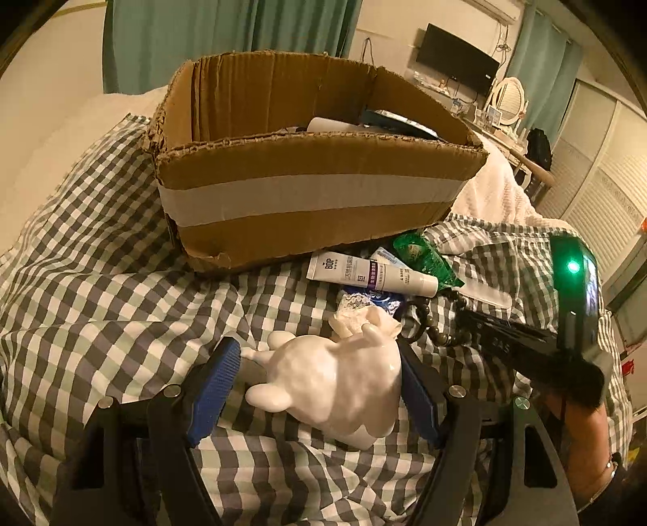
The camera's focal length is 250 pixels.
Someone says the white tube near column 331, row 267 is nearer to the camera than the white ceramic animal figurine. Are they right? Return JSON.

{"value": "no"}

If the items were listed from top to bottom as they appear in the image, would the white tube come after the white ceramic animal figurine? Return JSON.

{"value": "no"}

